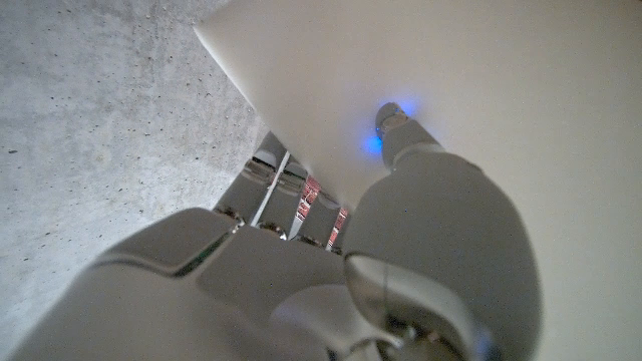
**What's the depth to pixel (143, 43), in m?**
0.424 meters or so.

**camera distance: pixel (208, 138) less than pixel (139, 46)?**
no

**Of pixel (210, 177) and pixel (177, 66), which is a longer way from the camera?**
My answer is pixel (210, 177).

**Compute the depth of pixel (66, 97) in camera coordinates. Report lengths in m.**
It's about 0.386 meters away.

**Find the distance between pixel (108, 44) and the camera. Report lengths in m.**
Depth: 0.390 meters.

